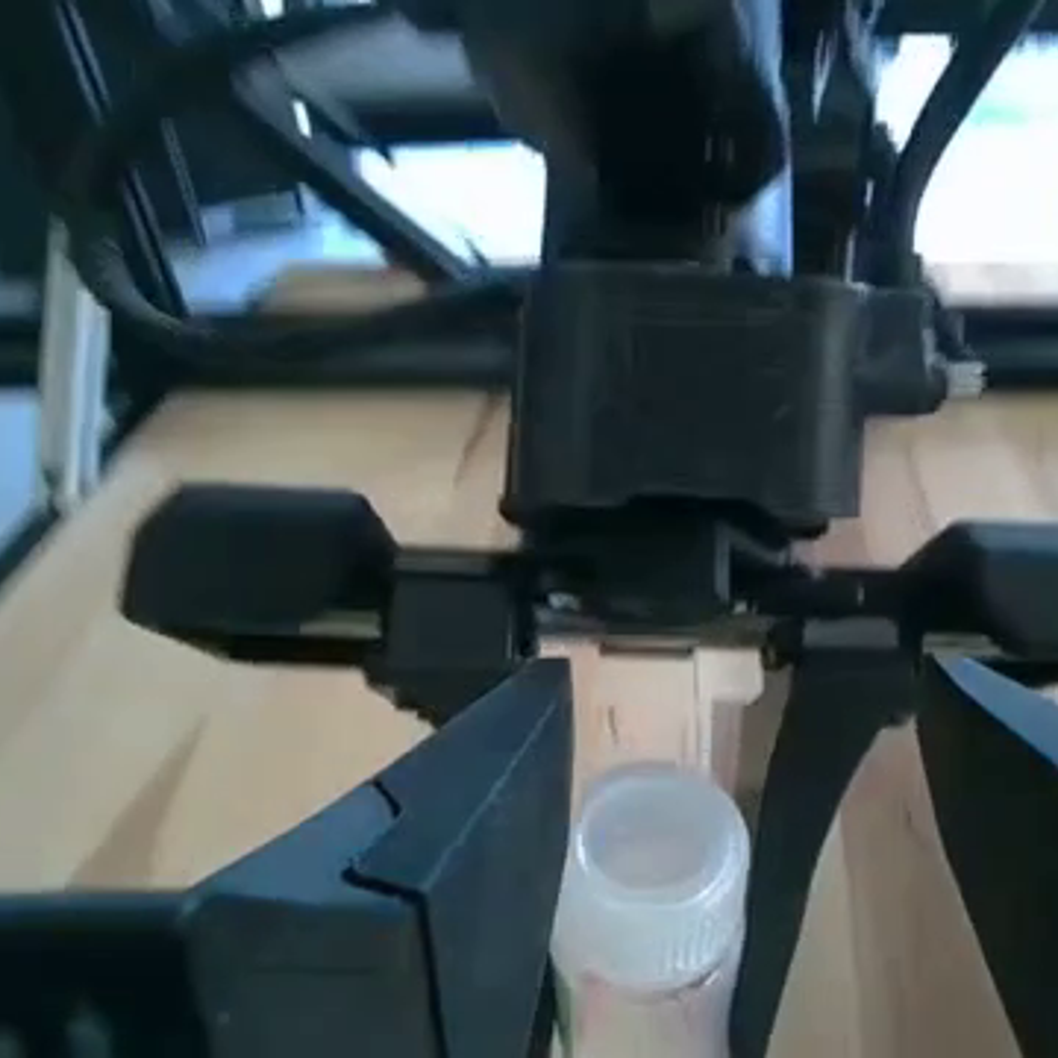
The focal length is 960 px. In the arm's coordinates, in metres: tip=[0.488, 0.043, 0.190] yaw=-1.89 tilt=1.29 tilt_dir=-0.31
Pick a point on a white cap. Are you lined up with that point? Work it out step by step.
White cap: pixel (648, 921)
Going straight down, the gripper lands at: (752, 947)
Offset right in the picture: about -0.015 m
Offset up in the picture: about 0.001 m
Picture right, in the arm's axes = (cos(yaw), sin(yaw)) = (cos(-1.89), sin(-1.89)) = (-0.314, -0.949)
Picture up, in the arm's axes = (-sin(yaw), cos(yaw)) = (0.949, -0.314)
Move = offset right * picture right + offset up * picture up = -0.015 * (-0.314, -0.949) + 0.001 * (0.949, -0.314) = (0.006, 0.014) m
New position = tip + move = (0.488, 0.043) + (0.006, 0.014) = (0.494, 0.057) m
Distance to move = sqrt(0.006^2 + 0.014^2) = 0.015 m
Lined up (within 0.02 m)? 0.015 < 0.02, so yes
